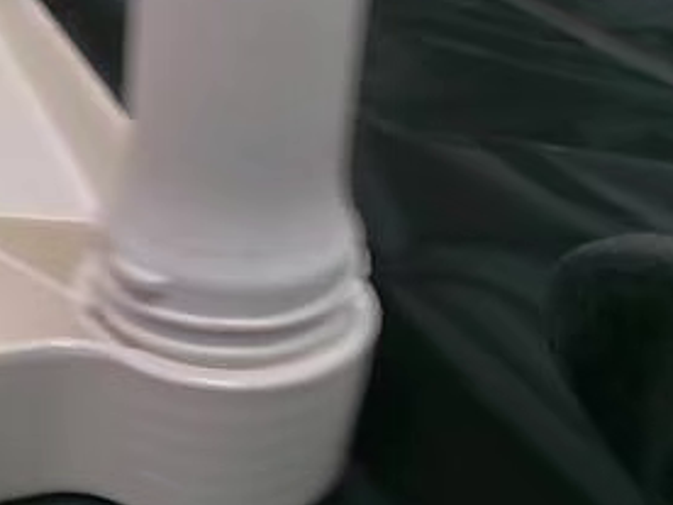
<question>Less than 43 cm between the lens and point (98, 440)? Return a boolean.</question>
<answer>True</answer>
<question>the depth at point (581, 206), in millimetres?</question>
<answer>277 mm.</answer>
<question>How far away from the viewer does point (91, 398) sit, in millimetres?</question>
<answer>171 mm.</answer>
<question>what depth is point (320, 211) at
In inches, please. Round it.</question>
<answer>7 in.</answer>
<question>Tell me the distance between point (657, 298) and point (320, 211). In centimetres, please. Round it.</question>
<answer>10 cm.</answer>
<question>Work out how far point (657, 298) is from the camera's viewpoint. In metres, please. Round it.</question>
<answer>0.09 m.</answer>
